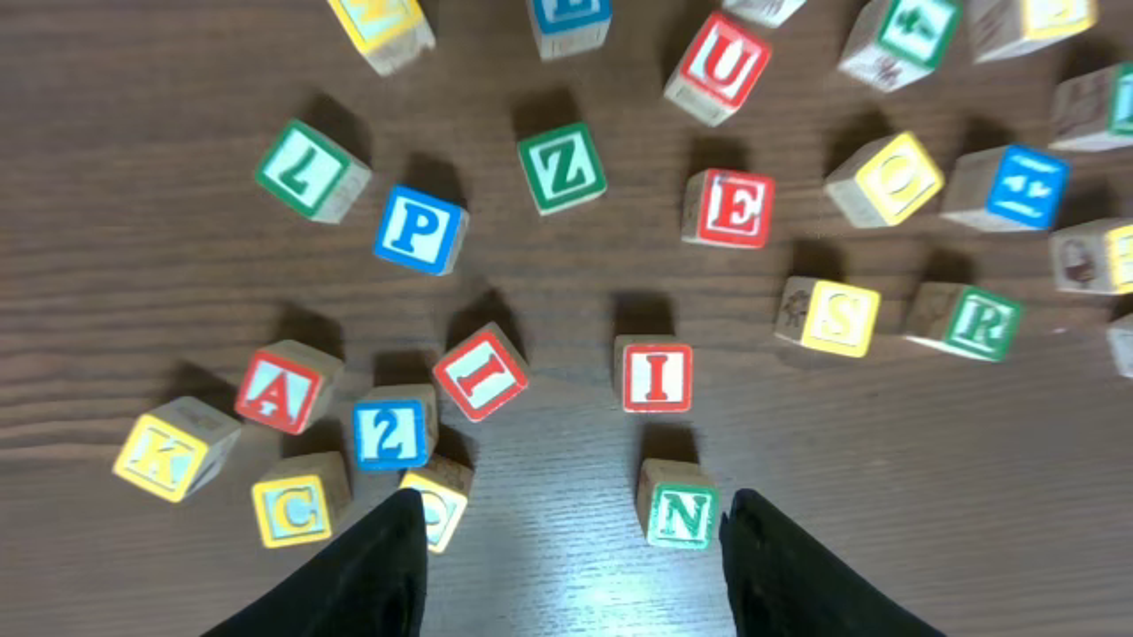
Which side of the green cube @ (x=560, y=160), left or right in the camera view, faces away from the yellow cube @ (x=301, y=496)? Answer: right
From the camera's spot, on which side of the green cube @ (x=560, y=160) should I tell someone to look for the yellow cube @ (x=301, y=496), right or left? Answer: left
